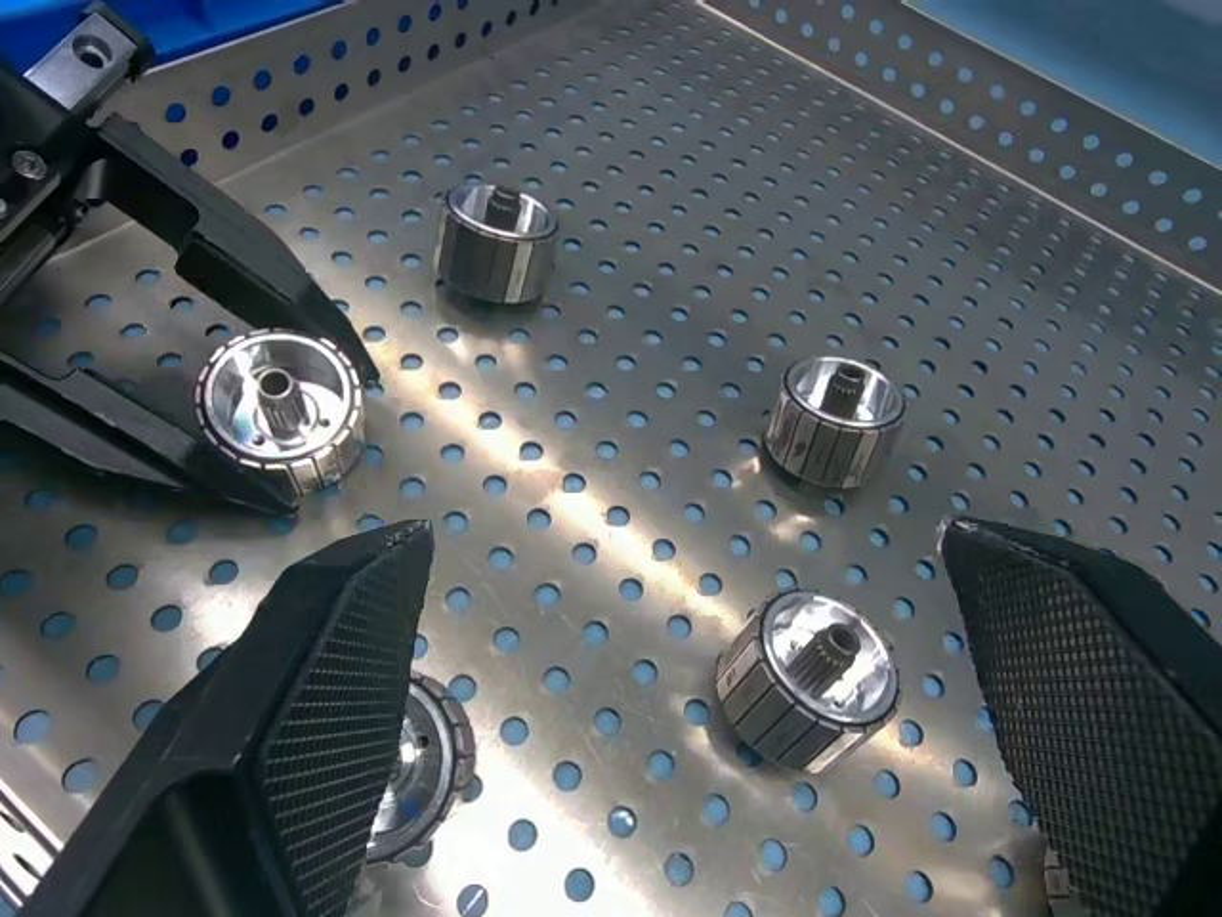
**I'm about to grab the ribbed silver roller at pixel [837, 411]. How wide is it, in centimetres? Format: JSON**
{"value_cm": 3.5}

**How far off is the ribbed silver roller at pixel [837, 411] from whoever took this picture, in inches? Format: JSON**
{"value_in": 8.7}

